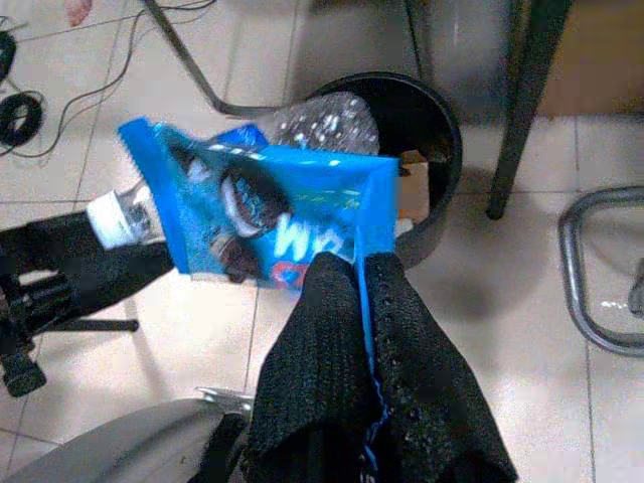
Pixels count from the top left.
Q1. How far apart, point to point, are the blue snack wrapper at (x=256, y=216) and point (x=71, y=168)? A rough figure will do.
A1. about 112cm

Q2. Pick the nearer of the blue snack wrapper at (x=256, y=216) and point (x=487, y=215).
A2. the blue snack wrapper at (x=256, y=216)

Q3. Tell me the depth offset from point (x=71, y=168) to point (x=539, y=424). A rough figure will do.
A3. about -43cm

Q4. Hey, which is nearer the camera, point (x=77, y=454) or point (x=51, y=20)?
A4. point (x=77, y=454)

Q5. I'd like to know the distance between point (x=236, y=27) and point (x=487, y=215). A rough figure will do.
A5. about 74cm

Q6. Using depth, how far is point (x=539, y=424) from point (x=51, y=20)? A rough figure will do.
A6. about 163cm

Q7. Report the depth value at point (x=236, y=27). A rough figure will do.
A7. about 98cm

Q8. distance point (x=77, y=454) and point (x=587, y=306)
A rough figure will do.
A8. about 69cm

